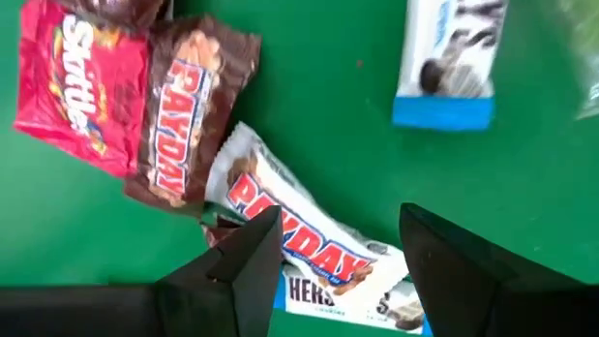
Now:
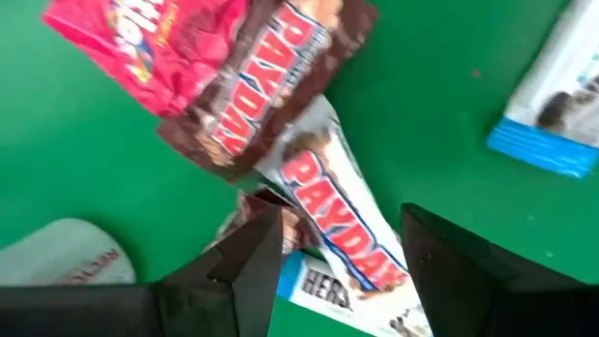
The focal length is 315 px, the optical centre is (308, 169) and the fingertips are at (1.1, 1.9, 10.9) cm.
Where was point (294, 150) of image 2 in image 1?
[234, 176]
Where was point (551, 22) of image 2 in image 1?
[401, 2]
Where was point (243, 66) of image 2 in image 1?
[157, 121]
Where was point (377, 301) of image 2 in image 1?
[354, 292]
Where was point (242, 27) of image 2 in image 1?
[147, 90]
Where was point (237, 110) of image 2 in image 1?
[166, 158]
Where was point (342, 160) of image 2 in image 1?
[271, 174]
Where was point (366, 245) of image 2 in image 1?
[318, 244]
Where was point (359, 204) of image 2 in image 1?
[298, 209]
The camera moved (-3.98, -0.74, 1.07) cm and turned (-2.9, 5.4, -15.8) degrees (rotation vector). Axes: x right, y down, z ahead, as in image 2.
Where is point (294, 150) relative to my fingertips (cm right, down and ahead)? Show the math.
Match in image 1: (234, 176)
Lens distortion: small
With the camera's turn undone = (234, 176) rotated by (2.9, -5.4, 15.8) degrees = (205, 135)
Shift in x = 205 - 294 = -89 px
Pixels from centre = 205 - 308 = -103 px
Depth = (focal length * move right - pixels from centre * move ahead) / shift = (315 * (-3.98) - (-103) * 1.07) / (-89) = (-1253.7 - (-110.21)) / (-89) = -1143.49 / (-89) = 12.8 cm
Right of the camera = (x - centre x) * depth / focal length = (294 - 308) * 12.8 / 315 = -0.6 cm
Down from the camera = (y - centre y) * depth / focal length = (150 - 169) * 12.8 / 315 = -0.8 cm
From the fingertips = (right, down, depth) - fingertips = (-0.6, -0.8, 12.8) - (1.1, 1.9, 10.9) = (-1.7, -2.7, 1.9) cm
If I closed now, would that point be between the fingertips? no
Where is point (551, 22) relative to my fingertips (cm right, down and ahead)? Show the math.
Match in image 1: (401, 2)
Lens distortion: small
With the camera's turn undone = (401, 2) rotated by (2.9, -5.4, 15.8) degrees = (415, 14)
Shift in x = 415 - 551 = -136 px
Pixels from centre = 415 - 308 = 107 px
Depth = (focal length * move right - pixels from centre * move ahead) / shift = (315 * (-3.98) - 107 * 1.07) / (-136) = (-1253.7 - 114.49) / (-136) = -1368.19 / (-136) = 10.1 cm
Right of the camera = (x - centre x) * depth / focal length = (551 - 308) * 10.1 / 315 = 7.8 cm
Down from the camera = (y - centre y) * depth / focal length = (22 - 169) * 10.1 / 315 = -4.7 cm
From the fingertips = (right, down, depth) - fingertips = (7.8, -4.7, 10.1) - (1.1, 1.9, 10.9) = (6.7, -6.6, -0.8) cm
If I closed now, would that point be between the fingertips? no
